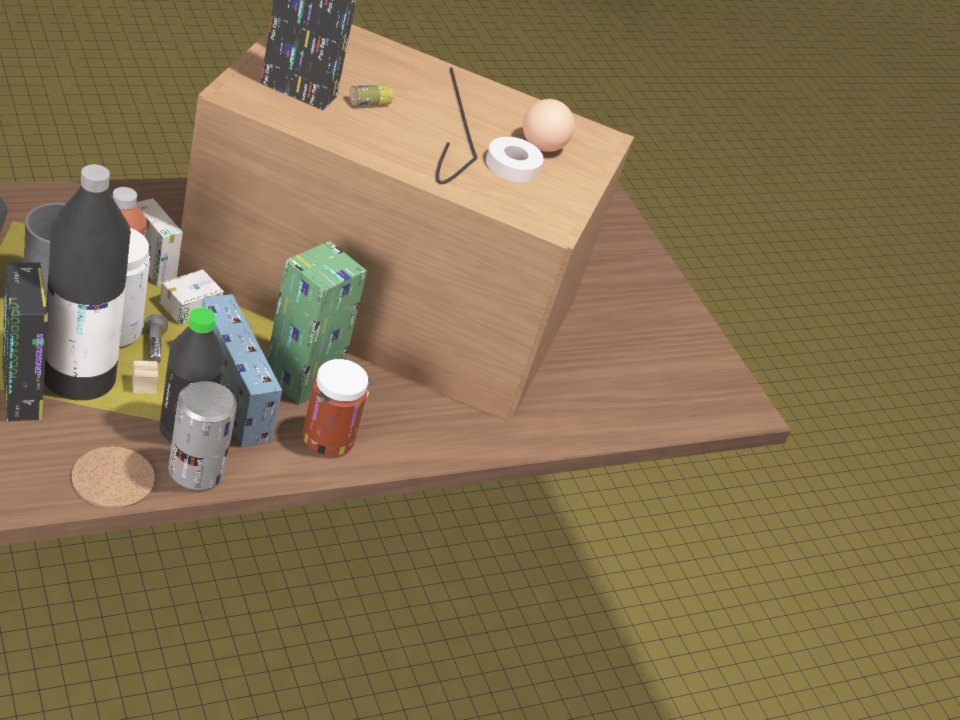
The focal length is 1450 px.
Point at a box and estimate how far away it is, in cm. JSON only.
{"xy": [245, 373], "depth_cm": 174.4}
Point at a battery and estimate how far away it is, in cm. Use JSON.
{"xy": [371, 95], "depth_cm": 184.6}
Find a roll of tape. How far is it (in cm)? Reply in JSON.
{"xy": [512, 167], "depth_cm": 180.4}
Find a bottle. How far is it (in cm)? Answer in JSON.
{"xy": [86, 290], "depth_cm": 165.7}
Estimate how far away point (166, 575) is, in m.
2.66
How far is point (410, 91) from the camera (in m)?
1.91
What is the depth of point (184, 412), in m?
1.64
